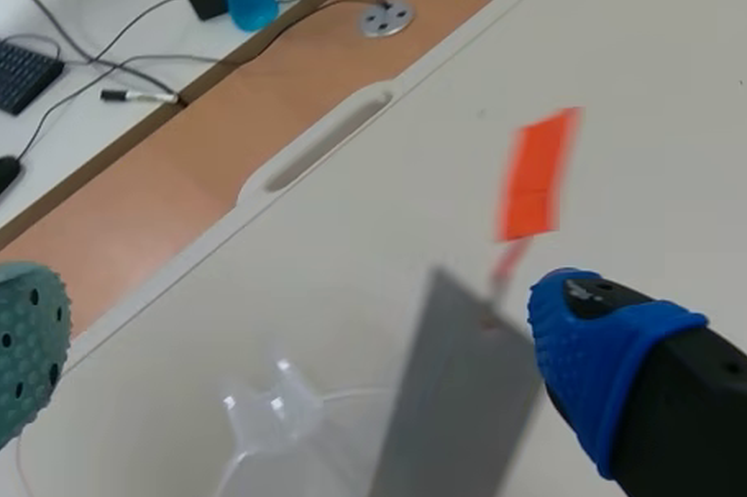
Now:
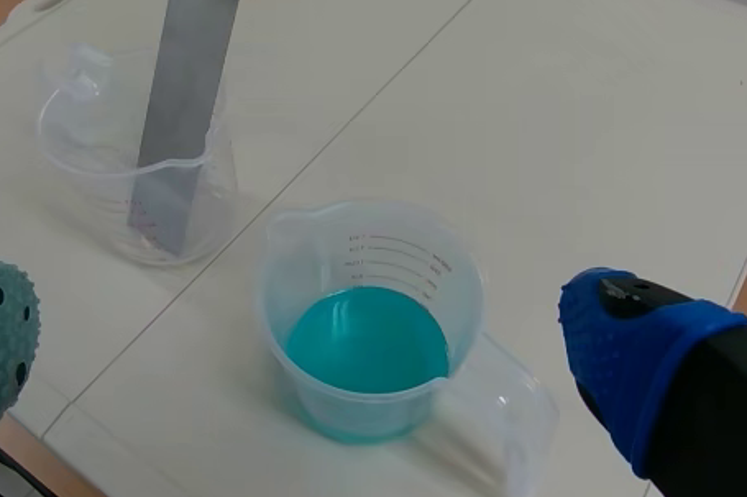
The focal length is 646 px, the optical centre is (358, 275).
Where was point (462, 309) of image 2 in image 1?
out of view
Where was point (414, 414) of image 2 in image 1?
out of view
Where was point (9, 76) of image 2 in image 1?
[227, 292]
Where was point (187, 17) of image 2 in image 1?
[446, 375]
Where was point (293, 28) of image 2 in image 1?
[610, 224]
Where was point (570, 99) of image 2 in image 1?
out of view
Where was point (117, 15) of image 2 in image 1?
[362, 198]
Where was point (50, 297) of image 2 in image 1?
out of view
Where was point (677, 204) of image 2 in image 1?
out of view
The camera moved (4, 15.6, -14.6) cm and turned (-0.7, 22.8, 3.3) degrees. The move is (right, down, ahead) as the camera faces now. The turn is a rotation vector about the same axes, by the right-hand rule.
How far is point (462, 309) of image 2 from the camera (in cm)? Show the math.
Match in image 1: out of view, so can't triangulate
Depth by eye ≈ 28.3 cm
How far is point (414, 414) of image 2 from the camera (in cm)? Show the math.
Match in image 1: out of view, so can't triangulate
Depth by eye ≈ 29.3 cm
